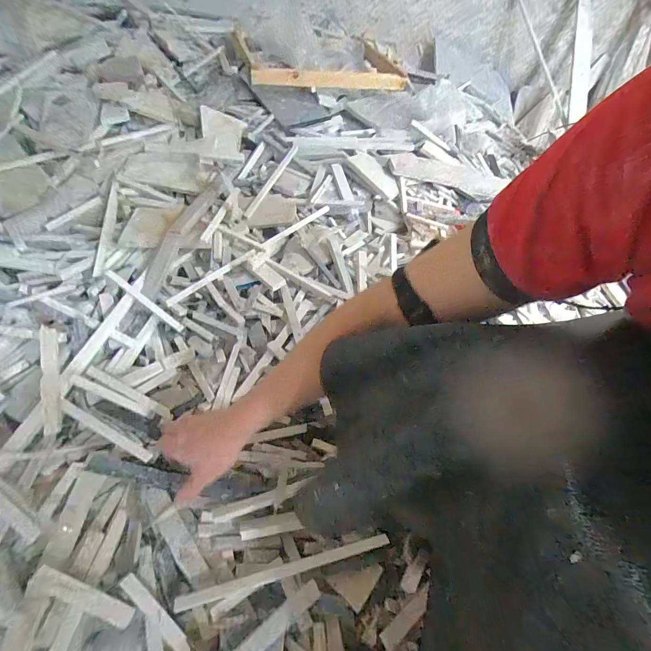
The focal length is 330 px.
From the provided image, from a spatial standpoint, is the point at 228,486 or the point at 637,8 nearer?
the point at 228,486

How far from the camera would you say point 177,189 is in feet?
2.81

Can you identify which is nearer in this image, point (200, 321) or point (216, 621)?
point (216, 621)

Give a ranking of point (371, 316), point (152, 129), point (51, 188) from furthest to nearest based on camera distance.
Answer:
point (152, 129)
point (51, 188)
point (371, 316)

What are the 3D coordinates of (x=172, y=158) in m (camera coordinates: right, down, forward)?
(-0.400, -0.438, 0.871)

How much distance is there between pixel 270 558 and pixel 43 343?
19.13 inches

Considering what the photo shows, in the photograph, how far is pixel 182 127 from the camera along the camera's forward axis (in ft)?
3.29

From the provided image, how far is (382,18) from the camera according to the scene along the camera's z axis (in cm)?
162.5

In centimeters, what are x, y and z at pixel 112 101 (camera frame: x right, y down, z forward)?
(-62.2, -65.4, 97.4)

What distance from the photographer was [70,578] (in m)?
0.38

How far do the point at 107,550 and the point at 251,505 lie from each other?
0.18m

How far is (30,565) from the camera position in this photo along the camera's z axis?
394 millimetres

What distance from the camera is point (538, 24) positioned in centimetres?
167.5

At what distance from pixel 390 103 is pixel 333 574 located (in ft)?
4.41

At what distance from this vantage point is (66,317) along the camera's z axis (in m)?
0.58

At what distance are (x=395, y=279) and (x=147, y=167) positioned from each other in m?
0.82

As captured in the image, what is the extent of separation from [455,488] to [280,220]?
673 millimetres

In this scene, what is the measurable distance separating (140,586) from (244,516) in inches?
5.31

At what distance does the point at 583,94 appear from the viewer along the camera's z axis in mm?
1825

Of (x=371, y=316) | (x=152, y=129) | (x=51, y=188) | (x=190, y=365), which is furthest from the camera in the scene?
(x=152, y=129)

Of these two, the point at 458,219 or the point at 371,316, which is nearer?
the point at 371,316

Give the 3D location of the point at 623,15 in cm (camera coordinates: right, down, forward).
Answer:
(148.9, -154.5, 166.1)

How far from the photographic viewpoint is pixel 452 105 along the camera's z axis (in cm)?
129.9
